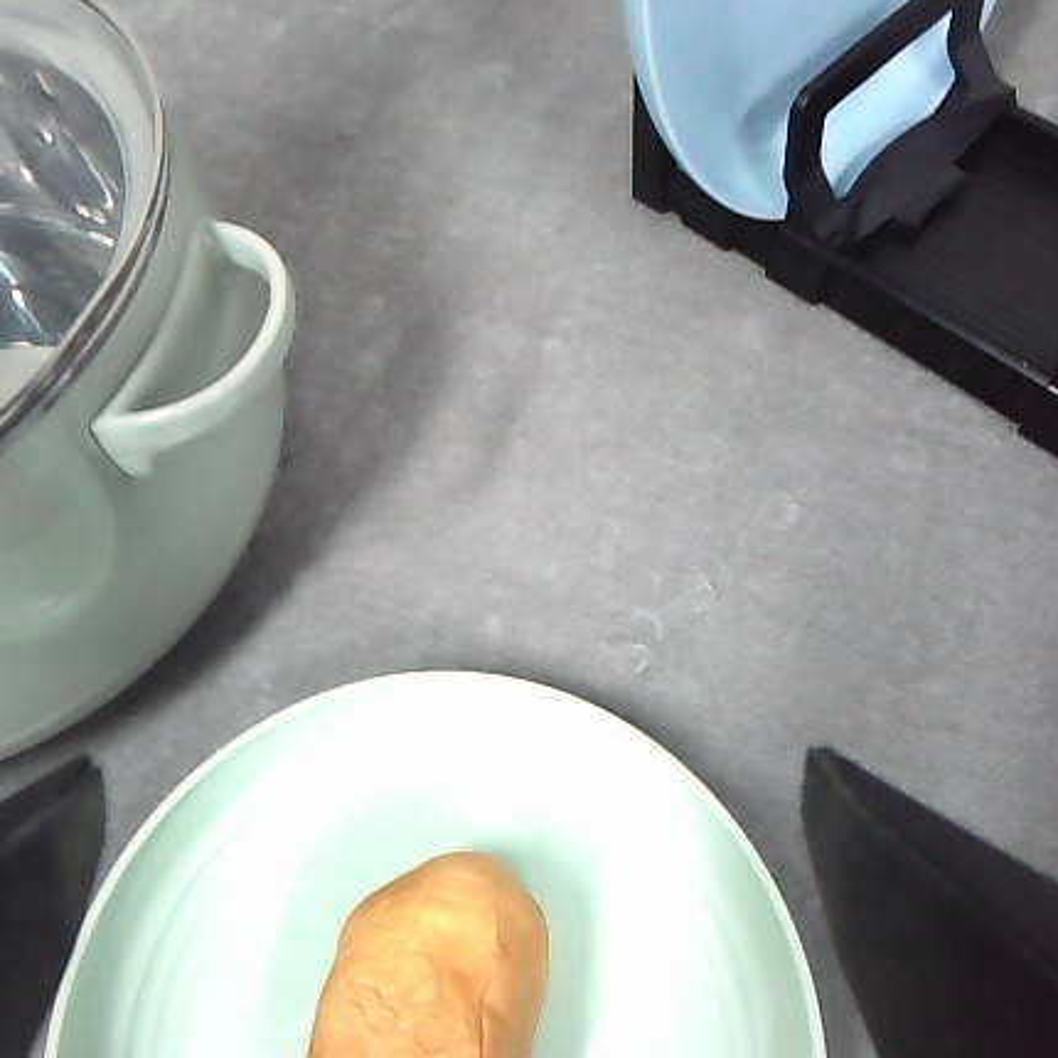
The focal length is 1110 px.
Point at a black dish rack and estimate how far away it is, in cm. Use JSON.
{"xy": [1019, 257], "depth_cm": 41.0}
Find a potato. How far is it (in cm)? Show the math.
Location: (424, 1029)
Endpoints: (329, 972), (537, 1015)
Apparent size = sqrt((537 - 329)^2 + (1015 - 972)^2) = 212 px
True size ≈ 5.2 cm
Distance from the camera = focal length * true size / apparent size = 1110 * 5.2 / 212 = 27.2 cm
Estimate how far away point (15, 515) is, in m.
0.276
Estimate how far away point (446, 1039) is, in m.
0.255
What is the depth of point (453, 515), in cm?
39.6
